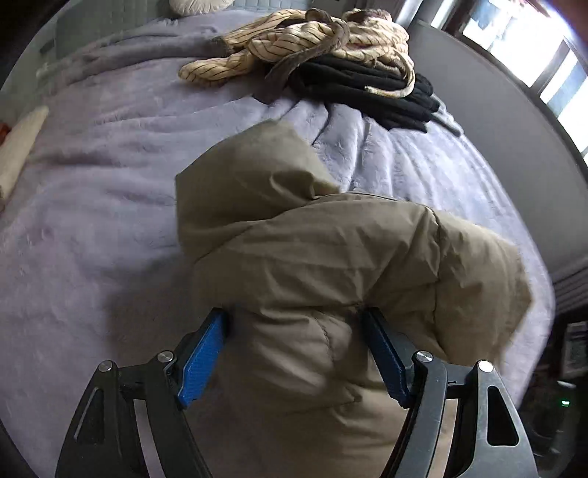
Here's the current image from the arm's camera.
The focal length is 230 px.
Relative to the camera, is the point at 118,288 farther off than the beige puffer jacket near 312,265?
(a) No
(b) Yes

b

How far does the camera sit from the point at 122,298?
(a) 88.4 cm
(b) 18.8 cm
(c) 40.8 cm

b

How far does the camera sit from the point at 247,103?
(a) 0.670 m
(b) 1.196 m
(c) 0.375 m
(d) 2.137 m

c

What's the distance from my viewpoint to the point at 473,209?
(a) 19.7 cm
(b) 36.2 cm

b

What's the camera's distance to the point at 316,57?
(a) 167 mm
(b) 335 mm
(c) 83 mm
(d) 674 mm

b

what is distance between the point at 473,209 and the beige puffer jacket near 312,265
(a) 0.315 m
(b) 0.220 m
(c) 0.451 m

c

